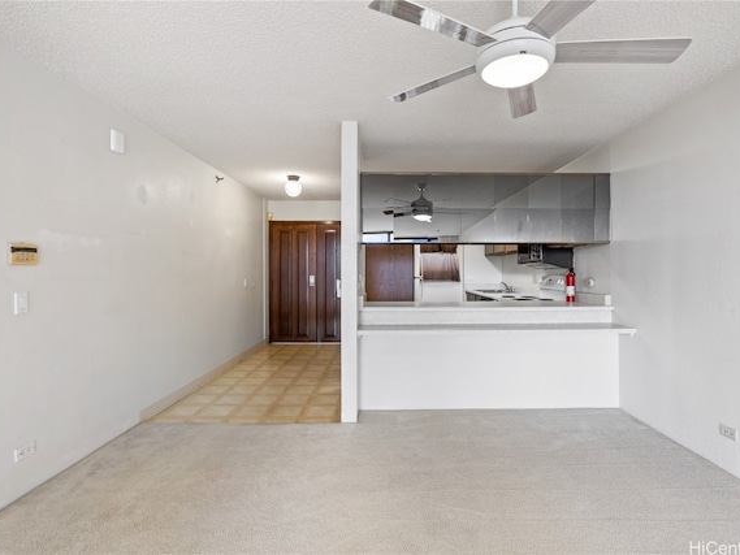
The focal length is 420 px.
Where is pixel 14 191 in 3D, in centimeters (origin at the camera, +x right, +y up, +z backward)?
(-190, 46, -232)

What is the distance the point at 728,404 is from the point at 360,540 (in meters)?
2.37

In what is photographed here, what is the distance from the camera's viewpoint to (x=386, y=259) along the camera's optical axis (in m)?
7.72

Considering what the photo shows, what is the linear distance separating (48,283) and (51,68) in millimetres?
1273

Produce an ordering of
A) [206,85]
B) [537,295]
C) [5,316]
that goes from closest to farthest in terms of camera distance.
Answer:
[5,316] → [206,85] → [537,295]

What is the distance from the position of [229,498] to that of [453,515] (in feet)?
3.93

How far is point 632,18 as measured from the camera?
2.01m

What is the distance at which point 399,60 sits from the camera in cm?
242

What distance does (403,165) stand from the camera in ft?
16.0

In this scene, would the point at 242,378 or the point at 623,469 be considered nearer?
the point at 623,469

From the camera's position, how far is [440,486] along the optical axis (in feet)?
7.90

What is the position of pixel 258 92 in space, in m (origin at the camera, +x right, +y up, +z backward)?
(-0.75, 1.24, -2.87)

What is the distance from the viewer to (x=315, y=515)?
7.07 ft

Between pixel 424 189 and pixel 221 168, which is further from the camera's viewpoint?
pixel 221 168

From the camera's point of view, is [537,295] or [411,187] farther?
[537,295]

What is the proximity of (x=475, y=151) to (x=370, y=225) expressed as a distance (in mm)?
1360

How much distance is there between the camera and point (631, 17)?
6.56 ft

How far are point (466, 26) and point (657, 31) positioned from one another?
1.24 metres

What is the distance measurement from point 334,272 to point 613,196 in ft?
14.3

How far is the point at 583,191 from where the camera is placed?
3.92 m

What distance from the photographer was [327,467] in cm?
268

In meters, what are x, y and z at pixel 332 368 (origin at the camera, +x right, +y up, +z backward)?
(-0.48, -1.16, -5.43)

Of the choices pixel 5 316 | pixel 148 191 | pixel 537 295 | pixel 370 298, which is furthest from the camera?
pixel 370 298
